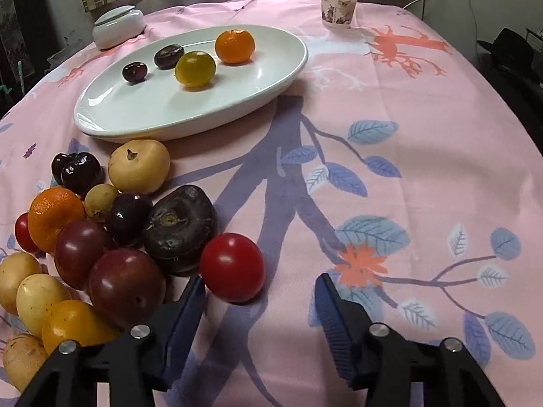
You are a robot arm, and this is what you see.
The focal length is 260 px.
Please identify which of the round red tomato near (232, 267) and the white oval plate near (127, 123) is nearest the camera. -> round red tomato
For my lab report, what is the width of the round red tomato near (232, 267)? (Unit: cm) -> 3.2
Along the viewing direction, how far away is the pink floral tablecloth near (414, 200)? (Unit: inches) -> 5.8
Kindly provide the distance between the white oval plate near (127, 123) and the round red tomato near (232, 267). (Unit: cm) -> 19.7
